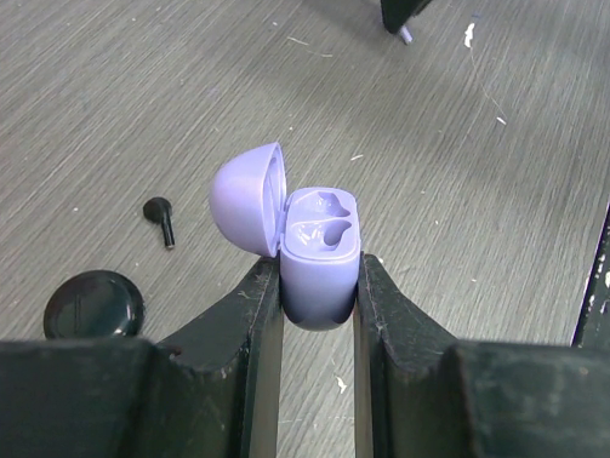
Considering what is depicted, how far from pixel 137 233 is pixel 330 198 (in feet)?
0.619

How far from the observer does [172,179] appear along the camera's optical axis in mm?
305

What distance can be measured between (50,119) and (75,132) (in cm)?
2.0

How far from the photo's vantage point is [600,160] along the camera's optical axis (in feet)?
1.158

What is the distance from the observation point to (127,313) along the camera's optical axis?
24.9cm

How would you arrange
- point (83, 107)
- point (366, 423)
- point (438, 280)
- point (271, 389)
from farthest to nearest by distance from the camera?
point (83, 107), point (438, 280), point (271, 389), point (366, 423)

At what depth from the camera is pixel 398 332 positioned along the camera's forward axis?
0.085 metres

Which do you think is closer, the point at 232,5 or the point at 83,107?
the point at 83,107

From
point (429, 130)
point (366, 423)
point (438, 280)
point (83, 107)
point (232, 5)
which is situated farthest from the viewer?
point (232, 5)

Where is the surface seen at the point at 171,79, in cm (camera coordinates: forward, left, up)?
(33.8, 9.5, 10.7)

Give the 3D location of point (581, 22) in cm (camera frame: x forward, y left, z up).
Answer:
(42.1, -25.7, 19.2)

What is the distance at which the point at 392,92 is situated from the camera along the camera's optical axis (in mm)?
357

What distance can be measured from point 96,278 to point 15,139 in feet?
0.398

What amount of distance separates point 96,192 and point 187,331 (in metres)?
0.238

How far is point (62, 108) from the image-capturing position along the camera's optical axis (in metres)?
0.318

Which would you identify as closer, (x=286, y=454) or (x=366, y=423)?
(x=366, y=423)

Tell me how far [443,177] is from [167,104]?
0.198m

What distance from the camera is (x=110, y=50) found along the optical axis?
1.124 ft

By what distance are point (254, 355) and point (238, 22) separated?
342mm

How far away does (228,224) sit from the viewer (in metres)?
0.115

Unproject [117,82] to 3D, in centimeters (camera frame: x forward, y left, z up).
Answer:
(33.2, 13.1, 10.2)

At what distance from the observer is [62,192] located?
0.293 m

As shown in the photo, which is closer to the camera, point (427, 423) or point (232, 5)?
point (427, 423)
